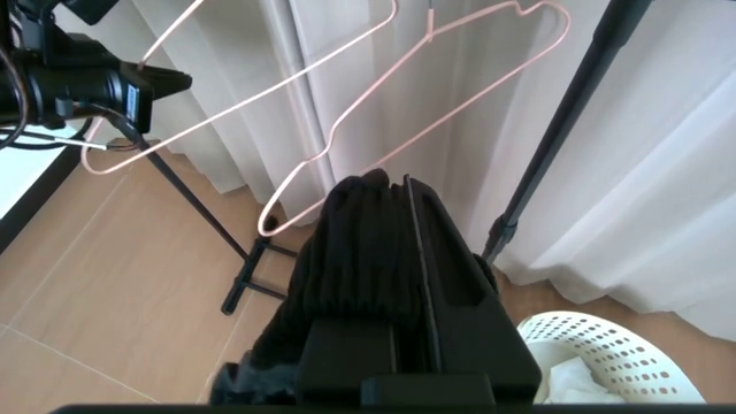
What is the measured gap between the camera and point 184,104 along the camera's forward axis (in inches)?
43.97

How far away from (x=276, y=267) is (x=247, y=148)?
484mm

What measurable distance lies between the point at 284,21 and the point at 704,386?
1531 millimetres

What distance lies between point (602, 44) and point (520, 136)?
47.5 cm

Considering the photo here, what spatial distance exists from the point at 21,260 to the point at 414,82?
175.8cm

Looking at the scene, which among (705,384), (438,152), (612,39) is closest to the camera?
(612,39)

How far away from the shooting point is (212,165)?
139.7 cm

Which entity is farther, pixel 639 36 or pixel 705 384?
pixel 705 384

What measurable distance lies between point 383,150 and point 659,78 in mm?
572

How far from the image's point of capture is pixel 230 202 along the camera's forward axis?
1.57 metres

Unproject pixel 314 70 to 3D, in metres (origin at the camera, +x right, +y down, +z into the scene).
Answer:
(-0.102, -0.264, 0.723)

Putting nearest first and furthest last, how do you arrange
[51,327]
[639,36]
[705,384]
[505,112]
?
[639,36], [505,112], [705,384], [51,327]

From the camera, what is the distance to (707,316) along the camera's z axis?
110.2 cm

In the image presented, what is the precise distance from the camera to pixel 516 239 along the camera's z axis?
112.0cm

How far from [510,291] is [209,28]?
1.19 metres

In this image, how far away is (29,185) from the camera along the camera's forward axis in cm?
153.7

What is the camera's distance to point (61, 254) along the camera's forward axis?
59.36 inches

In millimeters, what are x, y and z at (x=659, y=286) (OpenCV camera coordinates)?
(801, 217, 1025)

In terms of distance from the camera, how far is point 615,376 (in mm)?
1066

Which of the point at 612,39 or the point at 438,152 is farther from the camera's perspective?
the point at 438,152

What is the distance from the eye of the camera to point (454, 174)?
37.26 inches

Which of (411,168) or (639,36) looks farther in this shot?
(411,168)

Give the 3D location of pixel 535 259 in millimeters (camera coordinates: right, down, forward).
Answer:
(496, 152, 1110)
